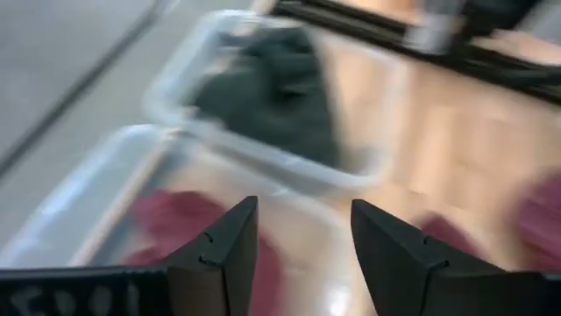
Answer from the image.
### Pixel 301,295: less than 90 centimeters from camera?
Yes.

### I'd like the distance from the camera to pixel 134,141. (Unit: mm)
Around 440 millimeters.

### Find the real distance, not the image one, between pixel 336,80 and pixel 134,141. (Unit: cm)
Around 35.6 centimeters.

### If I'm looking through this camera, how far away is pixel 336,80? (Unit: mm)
Around 516 millimeters.

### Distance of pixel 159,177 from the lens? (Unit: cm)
Around 41.8 centimeters.

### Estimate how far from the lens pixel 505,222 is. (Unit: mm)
Around 411 millimeters.

